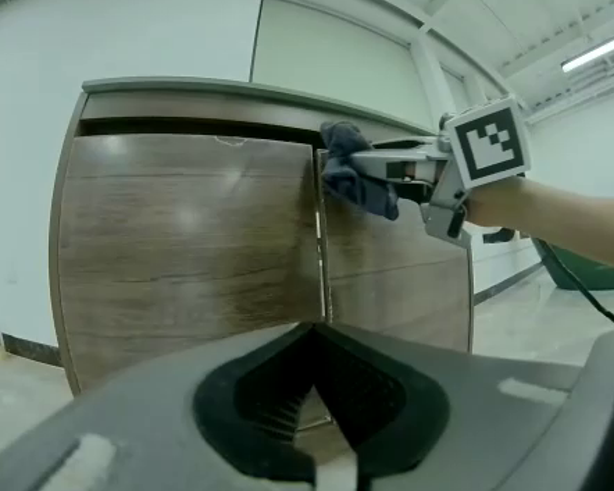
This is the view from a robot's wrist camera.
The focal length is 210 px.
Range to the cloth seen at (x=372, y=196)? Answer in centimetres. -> about 24.8cm
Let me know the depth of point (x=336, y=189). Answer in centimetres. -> about 25.1cm
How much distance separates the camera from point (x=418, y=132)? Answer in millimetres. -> about 376mm
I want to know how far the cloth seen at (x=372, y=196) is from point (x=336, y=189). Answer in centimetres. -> about 4.6cm
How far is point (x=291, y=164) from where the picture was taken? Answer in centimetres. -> about 28.4cm
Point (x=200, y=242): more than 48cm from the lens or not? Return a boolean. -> false
